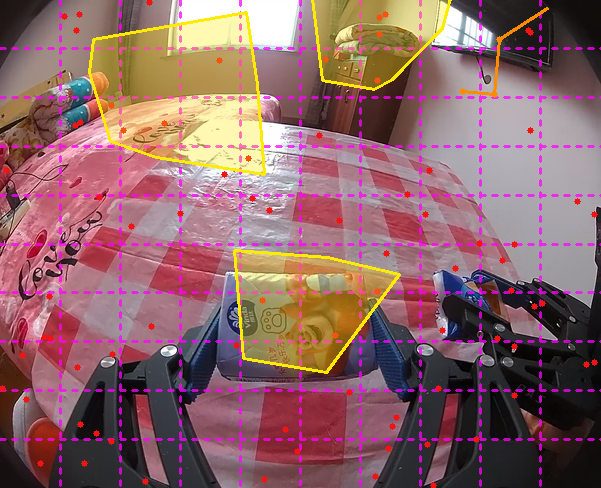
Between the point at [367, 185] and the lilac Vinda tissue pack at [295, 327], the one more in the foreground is the lilac Vinda tissue pack at [295, 327].
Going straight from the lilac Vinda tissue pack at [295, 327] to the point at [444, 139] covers 116.8 cm.
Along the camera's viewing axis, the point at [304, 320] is 10.0 cm out.
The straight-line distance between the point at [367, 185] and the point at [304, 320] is 27.8 cm.
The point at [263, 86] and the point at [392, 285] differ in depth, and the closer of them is the point at [392, 285].
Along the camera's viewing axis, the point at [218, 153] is 33.9 cm out.
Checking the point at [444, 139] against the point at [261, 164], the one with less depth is the point at [261, 164].
